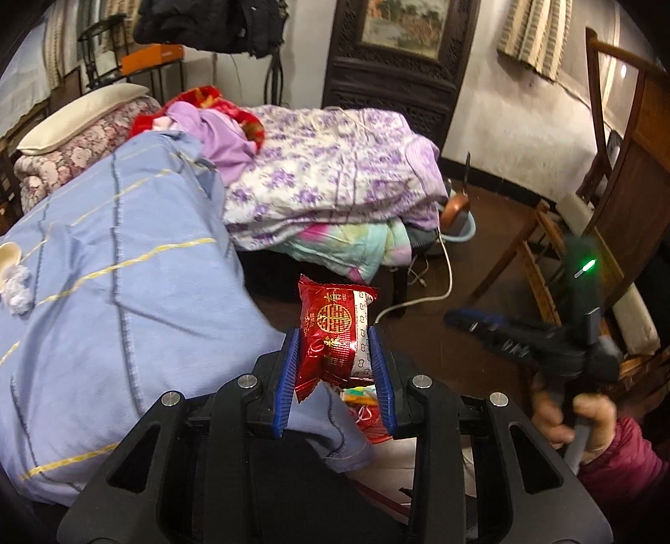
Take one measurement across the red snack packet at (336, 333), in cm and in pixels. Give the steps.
Real span ~ 5.1 cm
Opposite edges: (334, 386), (338, 284)
Apparent span = sqrt((338 - 334)**2 + (386 - 284)**2) = 102 px
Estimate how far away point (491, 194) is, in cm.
141.1
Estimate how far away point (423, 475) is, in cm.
4.1
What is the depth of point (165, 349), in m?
0.141
